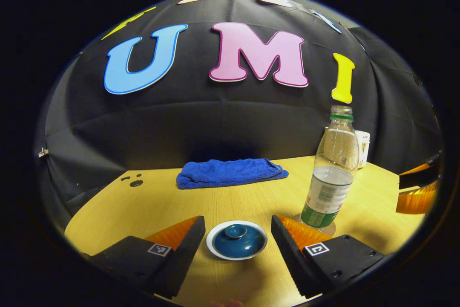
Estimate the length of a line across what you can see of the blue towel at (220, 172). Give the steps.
Physical span ≈ 32.0 cm
Edges: (177, 175), (283, 169)
Span in the image = √((283 − 177)² + (175 − 169)²) = 106 px
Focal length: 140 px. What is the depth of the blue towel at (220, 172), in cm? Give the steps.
Depth = focal length × physical span / span in the image = 140 × 32.0 / 106 = 42.3 cm
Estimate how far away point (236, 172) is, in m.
0.423
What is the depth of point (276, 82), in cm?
37.6
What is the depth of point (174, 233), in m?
0.096
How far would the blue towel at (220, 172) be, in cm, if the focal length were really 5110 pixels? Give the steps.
Depth = focal length × physical span / span in the image = 5110 × 32.0 / 106 = 1542.6 cm
